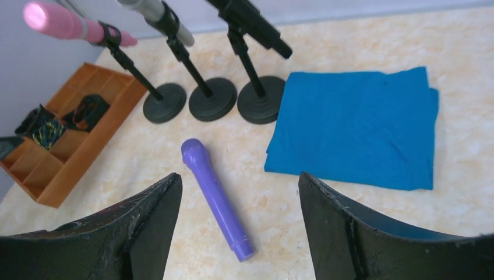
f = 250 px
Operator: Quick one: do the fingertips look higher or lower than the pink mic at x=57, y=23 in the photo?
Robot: lower
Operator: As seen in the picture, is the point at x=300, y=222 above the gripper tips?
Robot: no
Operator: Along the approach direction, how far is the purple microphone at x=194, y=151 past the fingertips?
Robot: 19.6 cm
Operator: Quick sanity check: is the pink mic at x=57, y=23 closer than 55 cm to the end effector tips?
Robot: yes
